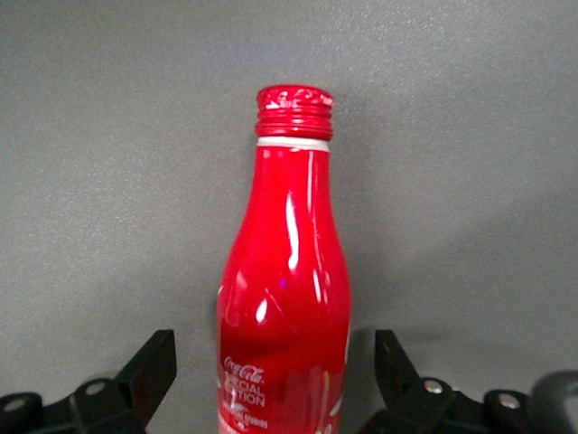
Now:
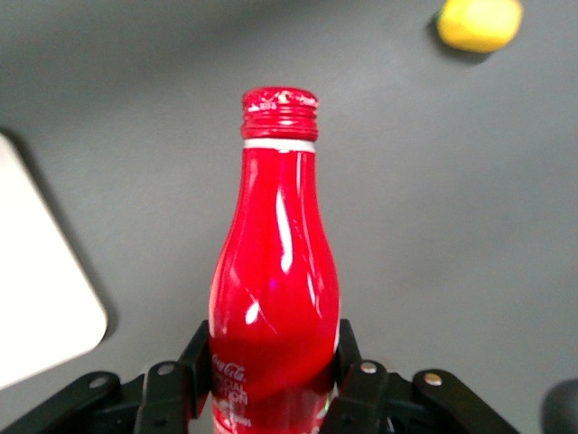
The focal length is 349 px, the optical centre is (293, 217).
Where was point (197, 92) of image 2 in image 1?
out of view
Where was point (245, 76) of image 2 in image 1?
out of view
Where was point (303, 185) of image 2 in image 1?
moved
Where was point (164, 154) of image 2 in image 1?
[84, 91]
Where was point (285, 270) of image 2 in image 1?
moved
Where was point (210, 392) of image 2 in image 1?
on the gripper
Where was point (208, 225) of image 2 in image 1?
[198, 264]
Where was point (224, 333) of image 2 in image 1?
moved
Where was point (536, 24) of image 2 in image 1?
out of view
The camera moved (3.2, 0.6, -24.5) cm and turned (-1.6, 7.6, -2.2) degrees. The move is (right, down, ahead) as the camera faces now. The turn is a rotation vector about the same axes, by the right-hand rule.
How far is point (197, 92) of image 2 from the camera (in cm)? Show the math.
Same point in image 1: out of view, so can't triangulate
Estimated depth ≈ 37.7 cm
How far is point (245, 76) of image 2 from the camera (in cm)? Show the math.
Same point in image 1: out of view, so can't triangulate
Estimated depth ≈ 37.8 cm
